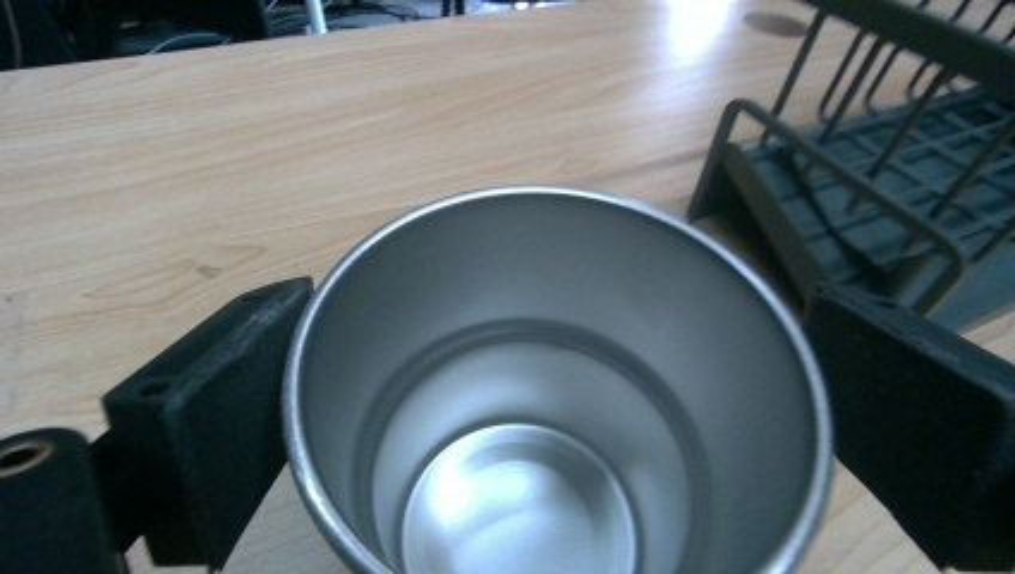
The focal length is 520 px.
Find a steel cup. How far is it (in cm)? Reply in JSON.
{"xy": [556, 395], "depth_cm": 12.1}
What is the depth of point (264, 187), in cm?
23.0
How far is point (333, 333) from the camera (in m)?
0.079
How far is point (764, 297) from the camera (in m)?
0.076
